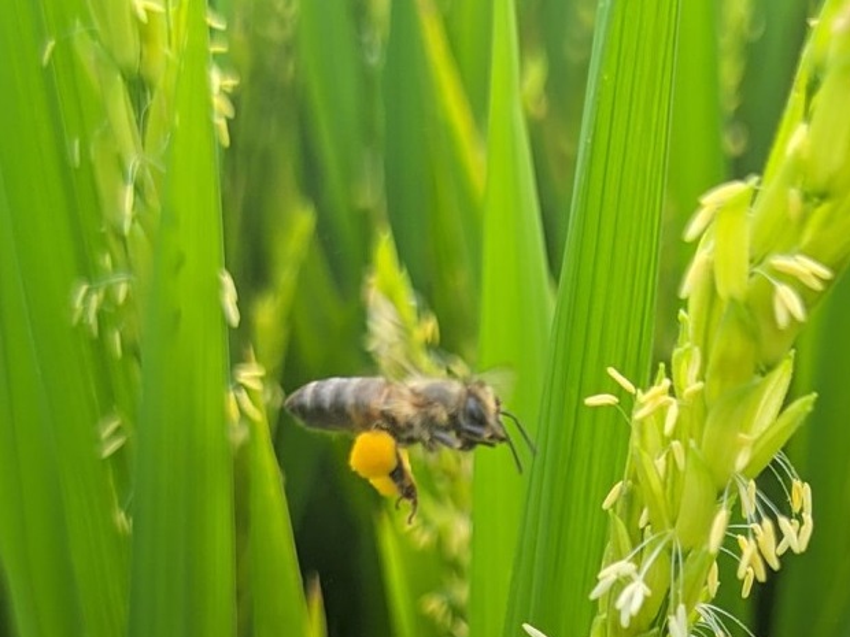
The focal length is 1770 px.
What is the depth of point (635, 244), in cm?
8.3
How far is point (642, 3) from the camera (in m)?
0.081
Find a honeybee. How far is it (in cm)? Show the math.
Location: (406, 421)
Edges: (285, 407), (527, 434)
Apparent size = sqrt((527 - 285)^2 + (434 - 407)^2) = 244 px
Actual size: about 1.4 cm
Distance = focal length * actual size / apparent size = 1770 * 1.4 / 244 = 10.2 cm
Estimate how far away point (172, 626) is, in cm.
9.1
